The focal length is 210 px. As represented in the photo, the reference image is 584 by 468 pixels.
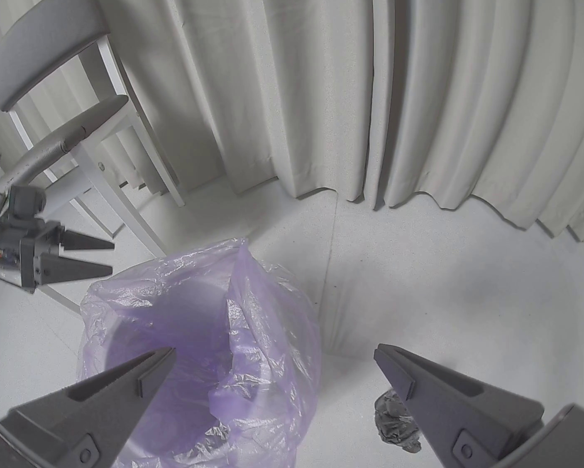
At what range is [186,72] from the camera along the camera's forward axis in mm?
504

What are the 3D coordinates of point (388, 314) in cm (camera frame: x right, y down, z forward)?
(21.3, 17.1, 43.0)

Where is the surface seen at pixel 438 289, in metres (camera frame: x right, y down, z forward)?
(0.350, 0.128, 0.448)

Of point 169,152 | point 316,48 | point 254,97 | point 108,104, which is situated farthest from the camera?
point 169,152

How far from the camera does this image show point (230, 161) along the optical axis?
624mm

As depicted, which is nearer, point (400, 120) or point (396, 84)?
point (396, 84)

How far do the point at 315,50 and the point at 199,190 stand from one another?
0.623 meters

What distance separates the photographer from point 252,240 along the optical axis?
604mm

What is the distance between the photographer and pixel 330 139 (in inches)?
21.65

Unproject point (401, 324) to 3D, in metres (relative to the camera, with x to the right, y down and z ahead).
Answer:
(0.239, 0.190, 0.412)

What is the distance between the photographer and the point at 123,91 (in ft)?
1.318

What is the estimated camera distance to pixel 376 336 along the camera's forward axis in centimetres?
40.4

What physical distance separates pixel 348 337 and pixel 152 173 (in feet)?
2.793

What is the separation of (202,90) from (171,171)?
366 mm

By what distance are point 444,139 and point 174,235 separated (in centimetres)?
84.8

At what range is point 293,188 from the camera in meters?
0.638

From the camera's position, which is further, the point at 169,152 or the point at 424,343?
the point at 169,152

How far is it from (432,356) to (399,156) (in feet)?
1.481

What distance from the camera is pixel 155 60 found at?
17.18 inches

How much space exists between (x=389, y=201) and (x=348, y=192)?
0.404 feet

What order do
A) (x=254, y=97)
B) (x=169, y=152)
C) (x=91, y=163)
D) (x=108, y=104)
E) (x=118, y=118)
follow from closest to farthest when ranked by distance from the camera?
(x=91, y=163)
(x=108, y=104)
(x=118, y=118)
(x=254, y=97)
(x=169, y=152)

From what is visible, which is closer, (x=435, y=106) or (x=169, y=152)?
(x=435, y=106)

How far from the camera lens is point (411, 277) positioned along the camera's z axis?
47.9 centimetres
